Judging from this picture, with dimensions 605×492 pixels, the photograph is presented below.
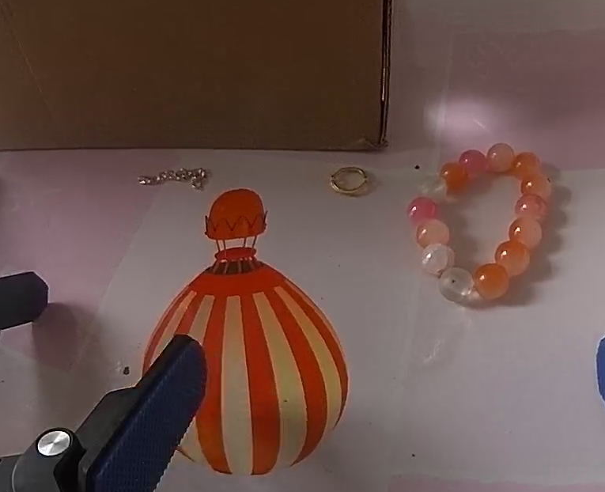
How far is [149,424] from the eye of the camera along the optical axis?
0.291ft

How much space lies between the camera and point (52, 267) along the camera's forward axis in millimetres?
170

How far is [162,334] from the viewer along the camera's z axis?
0.14 meters

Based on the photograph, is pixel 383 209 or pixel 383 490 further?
pixel 383 209

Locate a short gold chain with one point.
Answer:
(179, 175)

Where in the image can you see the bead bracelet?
(486, 225)

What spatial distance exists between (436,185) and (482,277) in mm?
39

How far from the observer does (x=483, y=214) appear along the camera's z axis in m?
0.14

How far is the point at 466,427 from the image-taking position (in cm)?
11.1

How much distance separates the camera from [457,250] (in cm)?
13.8

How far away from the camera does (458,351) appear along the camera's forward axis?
0.403 feet

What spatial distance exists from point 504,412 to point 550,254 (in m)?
0.05

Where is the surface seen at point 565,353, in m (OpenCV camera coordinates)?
(0.069, 0.030, 0.115)

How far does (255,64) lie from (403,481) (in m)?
0.13

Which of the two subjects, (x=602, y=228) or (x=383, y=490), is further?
(x=602, y=228)

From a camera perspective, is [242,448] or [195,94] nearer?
[242,448]

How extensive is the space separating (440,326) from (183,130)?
0.12 meters

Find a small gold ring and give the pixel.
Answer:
(349, 179)

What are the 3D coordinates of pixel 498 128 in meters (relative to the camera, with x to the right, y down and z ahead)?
(0.070, -0.042, 0.162)

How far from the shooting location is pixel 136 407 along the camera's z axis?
0.09 m
